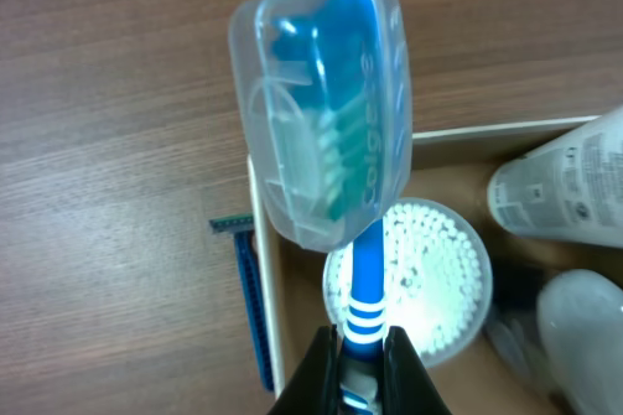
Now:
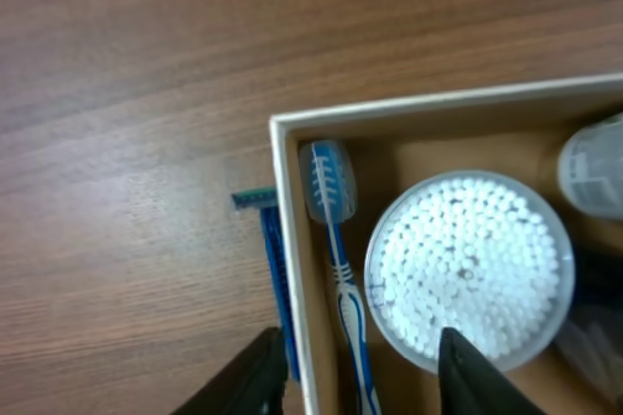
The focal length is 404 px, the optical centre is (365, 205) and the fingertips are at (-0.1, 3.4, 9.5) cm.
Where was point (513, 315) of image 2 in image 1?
[445, 315]
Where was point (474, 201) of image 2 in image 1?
[413, 222]
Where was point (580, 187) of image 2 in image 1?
[503, 211]
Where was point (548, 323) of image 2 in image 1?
[473, 322]
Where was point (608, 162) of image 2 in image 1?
[519, 190]
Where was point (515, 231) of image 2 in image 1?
[446, 246]
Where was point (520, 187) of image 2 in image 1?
[449, 211]
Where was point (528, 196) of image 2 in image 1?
[455, 218]
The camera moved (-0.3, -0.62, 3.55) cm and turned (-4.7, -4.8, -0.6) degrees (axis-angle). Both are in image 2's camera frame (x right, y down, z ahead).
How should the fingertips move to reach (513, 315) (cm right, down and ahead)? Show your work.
In image 1: (445, 315)
Lens distortion: small
Without the rotation = (445, 315) rotated by (4.7, 4.8, 0.6) degrees = (478, 283)
Shift in x = 478 - 513 = -35 px
Pixels from centre = 478 - 365 = 113 px
Depth = (focal length * move right - pixels from centre * move ahead) / shift = (404 * (-0.3) - 113 * 3.55) / (-35) = (-121.2 - 401.15) / (-35) = -522.35 / (-35) = 14.9 cm
Right of the camera = (x - centre x) * depth / focal length = (513 - 365) * 14.9 / 404 = 5.5 cm
Down from the camera = (y - centre y) * depth / focal length = (315 - 205) * 14.9 / 404 = 4.1 cm
From the fingertips = (right, down, depth) - fingertips = (5.5, 4.1, 14.9) - (-0.1, 3.4, 9.5) = (5.6, 0.7, 5.4) cm
Between the fingers? no
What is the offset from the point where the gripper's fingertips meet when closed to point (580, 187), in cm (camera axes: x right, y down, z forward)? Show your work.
In image 1: (503, 211)
Lens distortion: small
Without the rotation = (503, 211) rotated by (4.7, 4.8, 0.6) degrees = (542, 179)
Shift in x = 542 - 580 = -38 px
Pixels from centre = 542 - 365 = 177 px
Depth = (focal length * move right - pixels from centre * move ahead) / shift = (404 * (-0.3) - 177 * 3.55) / (-38) = (-121.2 - 628.35) / (-38) = -749.55 / (-38) = 19.7 cm
Right of the camera = (x - centre x) * depth / focal length = (580 - 365) * 19.7 / 404 = 10.5 cm
Down from the camera = (y - centre y) * depth / focal length = (187 - 205) * 19.7 / 404 = -0.9 cm
From the fingertips = (right, down, depth) - fingertips = (10.5, -0.9, 19.7) - (-0.1, 3.4, 9.5) = (10.6, -4.3, 10.2) cm
Between the fingers? no
